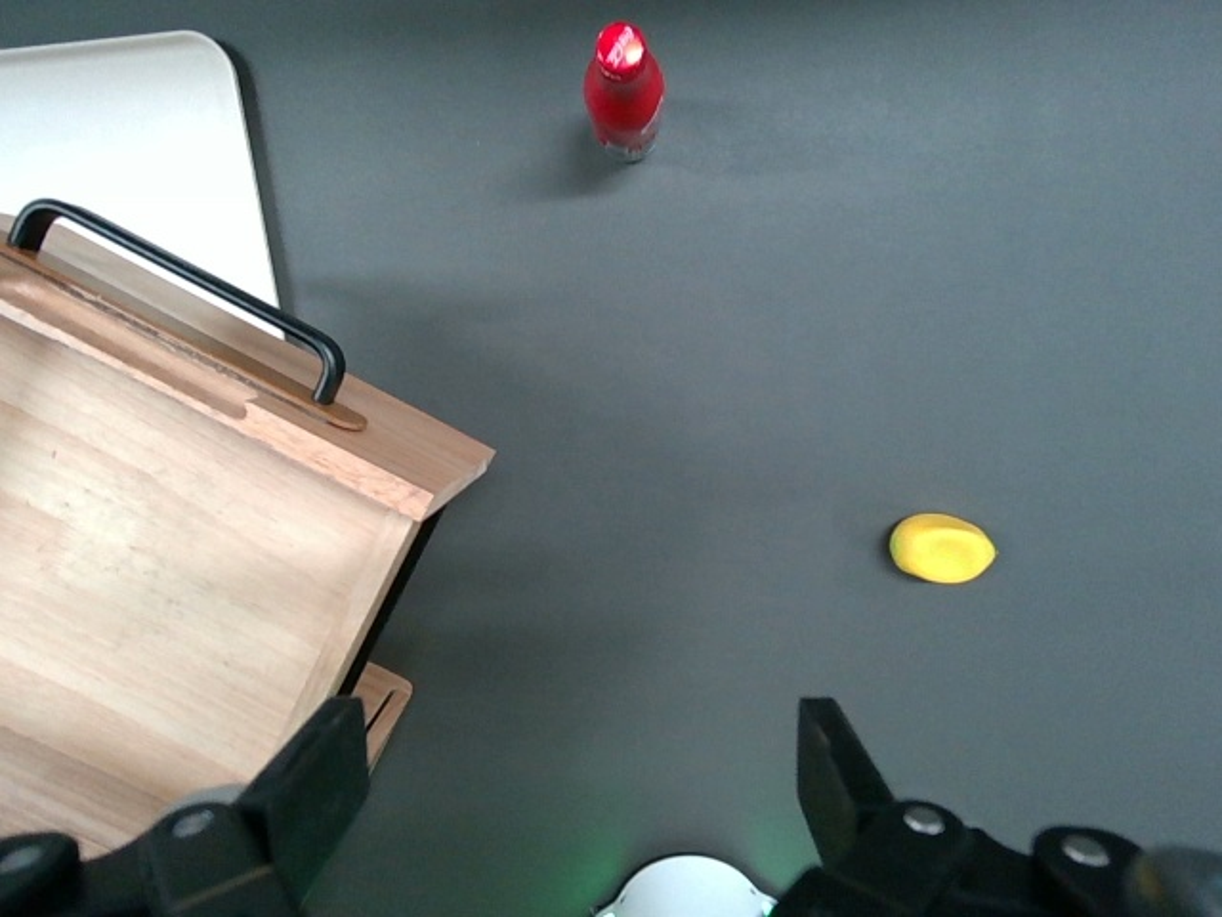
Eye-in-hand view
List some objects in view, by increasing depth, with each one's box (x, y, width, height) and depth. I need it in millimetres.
- red bottle: [584, 21, 80, 141]; 414 mm
- wooden box: [0, 208, 493, 646]; 434 mm
- white tray: [0, 32, 279, 274]; 580 mm
- yellow lemon: [890, 514, 107, 71]; 590 mm

